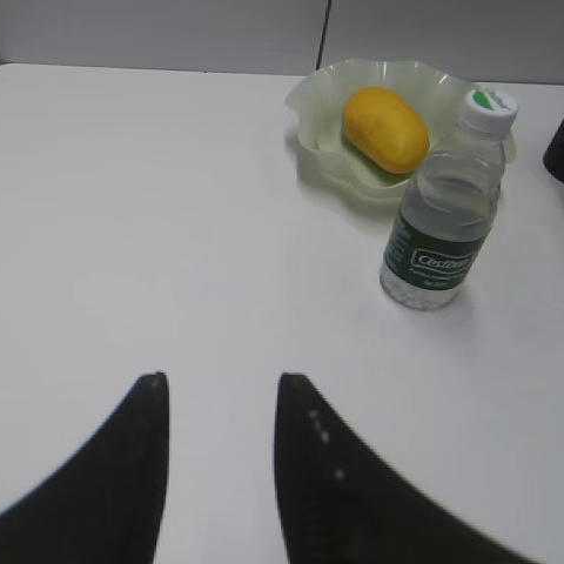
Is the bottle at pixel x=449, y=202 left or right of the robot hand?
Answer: right
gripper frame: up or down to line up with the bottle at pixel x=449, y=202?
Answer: down
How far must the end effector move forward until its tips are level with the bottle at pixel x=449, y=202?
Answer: roughly 27.1 centimeters
